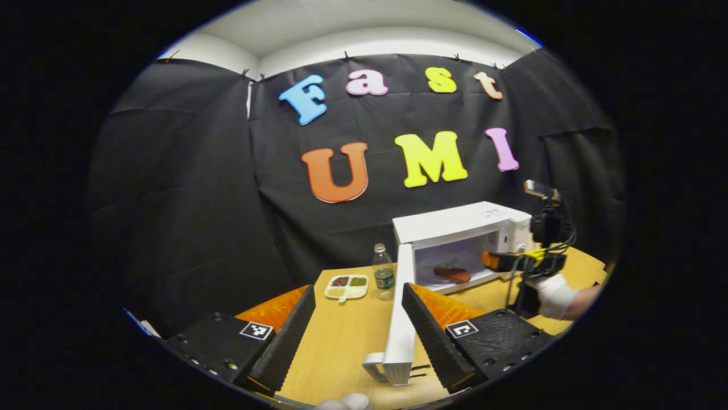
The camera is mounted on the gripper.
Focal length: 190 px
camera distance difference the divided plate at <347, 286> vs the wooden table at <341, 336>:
23.1 centimetres
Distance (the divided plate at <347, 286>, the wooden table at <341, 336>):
23.9 centimetres
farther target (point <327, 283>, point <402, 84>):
point <402, 84>
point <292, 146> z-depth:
76.6 centimetres
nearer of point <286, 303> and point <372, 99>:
point <286, 303>
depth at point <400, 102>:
75.0 centimetres
